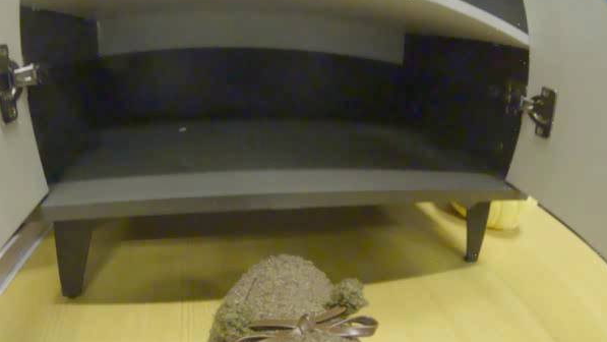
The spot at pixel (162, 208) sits 18.8 cm from the camera.
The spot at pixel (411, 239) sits 36.6 cm from the camera.
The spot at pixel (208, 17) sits 32.8 cm from the camera.
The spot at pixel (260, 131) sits 32.6 cm from the camera.
